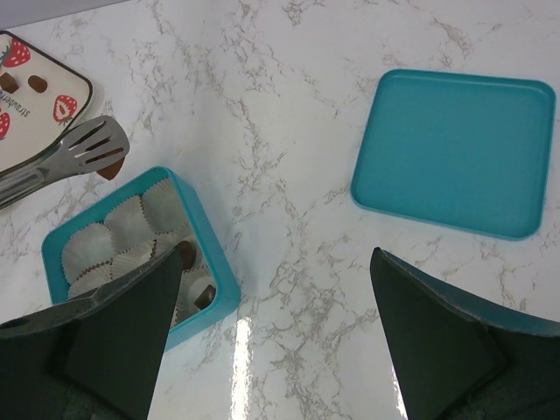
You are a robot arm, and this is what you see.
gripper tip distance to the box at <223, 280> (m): 0.211
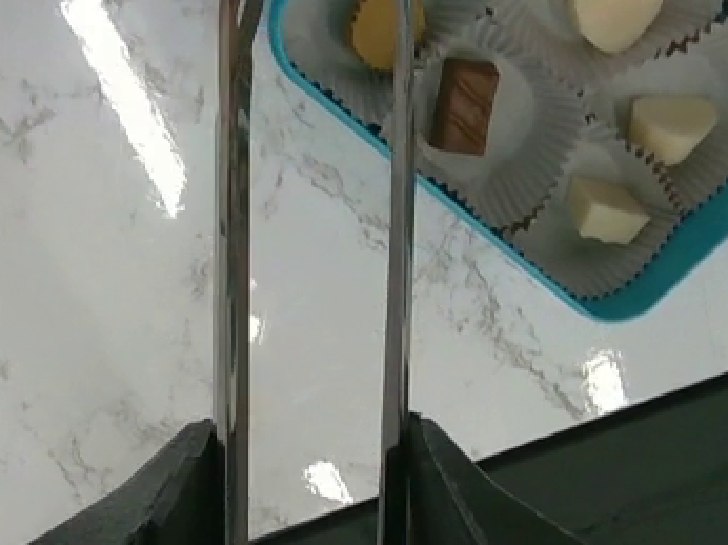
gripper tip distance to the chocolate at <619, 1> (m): 0.233
